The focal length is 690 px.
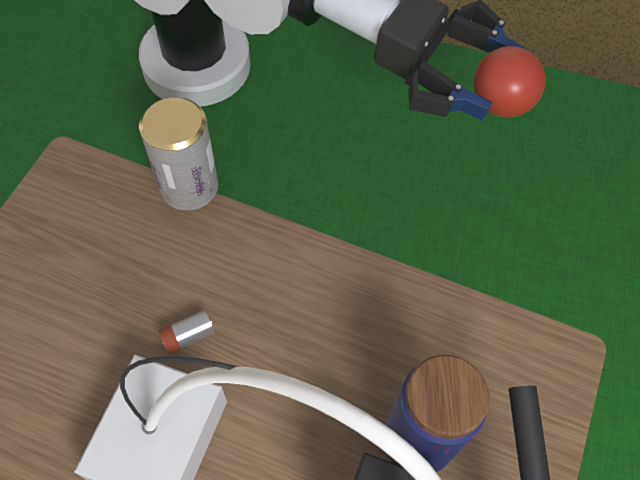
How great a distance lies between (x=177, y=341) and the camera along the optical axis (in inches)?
26.79

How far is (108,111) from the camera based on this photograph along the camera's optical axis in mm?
843

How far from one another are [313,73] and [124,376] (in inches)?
20.59

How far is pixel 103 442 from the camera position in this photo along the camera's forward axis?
0.599 metres

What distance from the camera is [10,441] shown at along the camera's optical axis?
0.653 m

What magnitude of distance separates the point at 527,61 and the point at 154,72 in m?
0.436

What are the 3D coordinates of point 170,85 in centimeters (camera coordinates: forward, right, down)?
(82.1, -17.7, -18.3)

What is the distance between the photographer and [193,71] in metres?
0.831

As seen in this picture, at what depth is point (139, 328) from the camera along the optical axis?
0.710 meters

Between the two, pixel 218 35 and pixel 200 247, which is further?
pixel 218 35

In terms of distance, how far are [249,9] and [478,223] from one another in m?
0.337

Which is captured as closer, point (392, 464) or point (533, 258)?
point (392, 464)

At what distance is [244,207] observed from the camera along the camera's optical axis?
2.565 feet

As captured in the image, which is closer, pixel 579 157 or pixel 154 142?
pixel 154 142

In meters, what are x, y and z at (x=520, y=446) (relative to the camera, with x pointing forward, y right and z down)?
(0.531, 0.153, 0.158)

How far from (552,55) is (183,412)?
1487 millimetres

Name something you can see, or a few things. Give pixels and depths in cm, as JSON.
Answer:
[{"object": "jar", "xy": [440, 408], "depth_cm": 52.3}]

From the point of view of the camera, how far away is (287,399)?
0.678m
